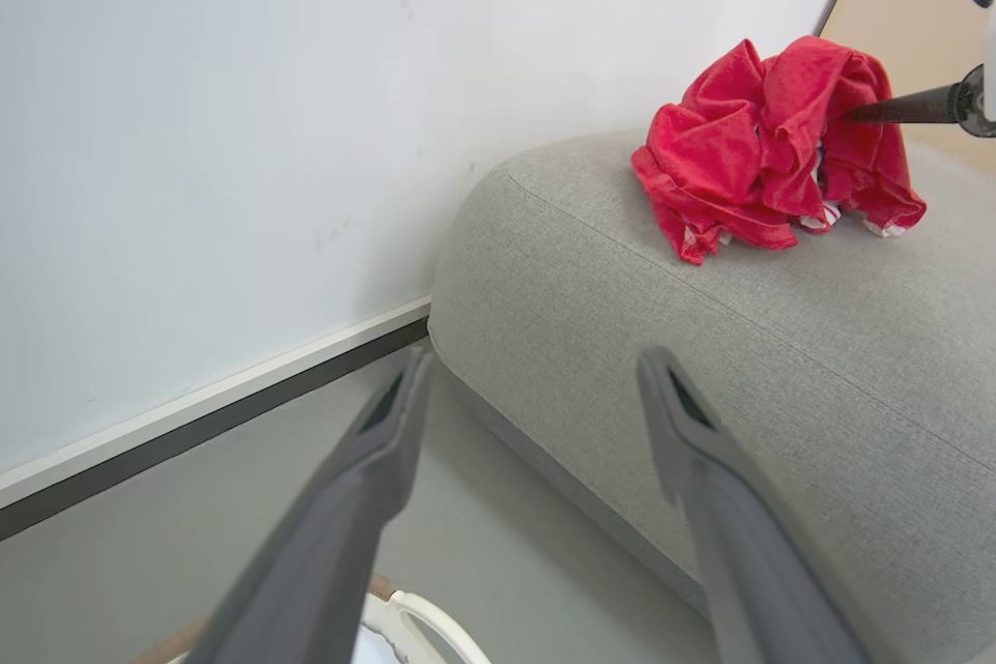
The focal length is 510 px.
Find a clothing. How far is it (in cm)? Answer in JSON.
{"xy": [741, 143], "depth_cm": 38.5}
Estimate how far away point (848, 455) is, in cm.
33.1
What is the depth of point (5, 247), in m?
0.32
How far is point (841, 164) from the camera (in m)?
0.41
